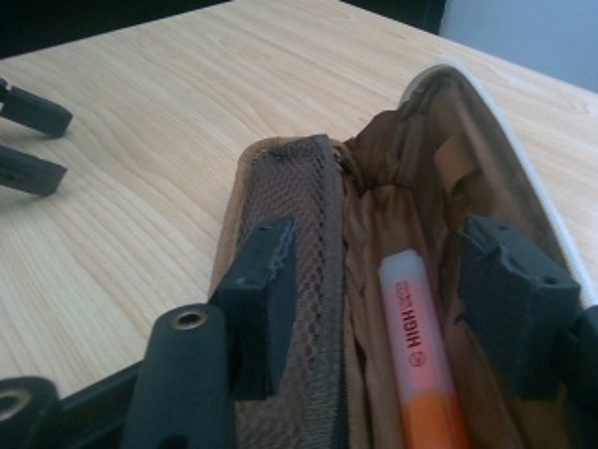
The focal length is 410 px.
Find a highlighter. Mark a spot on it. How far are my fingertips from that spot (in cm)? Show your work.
Where the fingertips would meet: pixel (377, 247), depth ≈ 11.2 cm
Highlighter: pixel (432, 418), depth ≈ 16.4 cm
Ahead = object depth - fingertip depth = 16.4 - 11.2 = 5.2 cm
Right of the fingertips ≈ 2.7 cm
Down from the fingertips ≈ 7.2 cm
Straight-line distance = √(ahead² + right² + down²) = √(5.2² + 2.7² + 7.2²) = 9.3 cm
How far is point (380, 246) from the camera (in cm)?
23.8
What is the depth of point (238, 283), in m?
0.075
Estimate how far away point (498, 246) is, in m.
0.084
